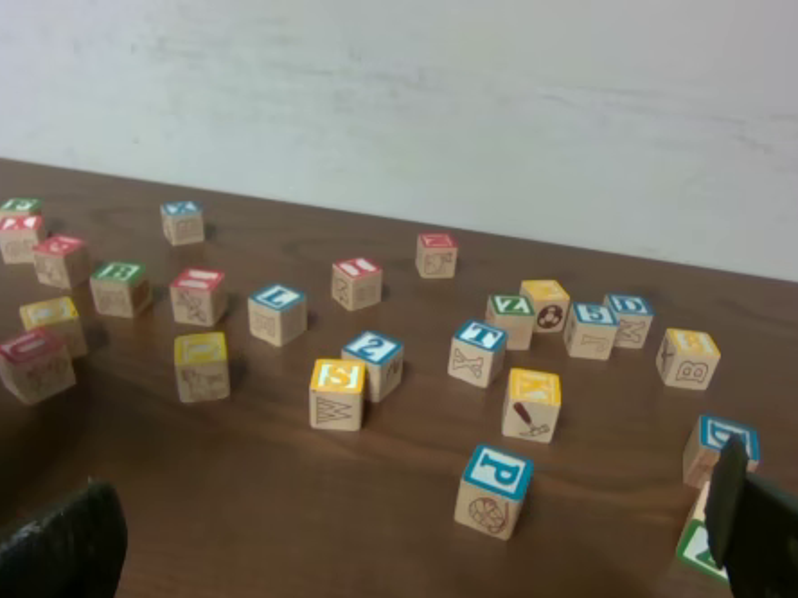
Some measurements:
The yellow-topped cube @ (532, 406) is how far from the camera (cm)? Answer in a sentence.
Answer: It's roughly 34.1 cm from the lens.
teleop here, will the yellow-topped cube @ (532, 406) fit between the pads at 2 cm open? Write 1 for yes and 0 for no.
Answer: 0
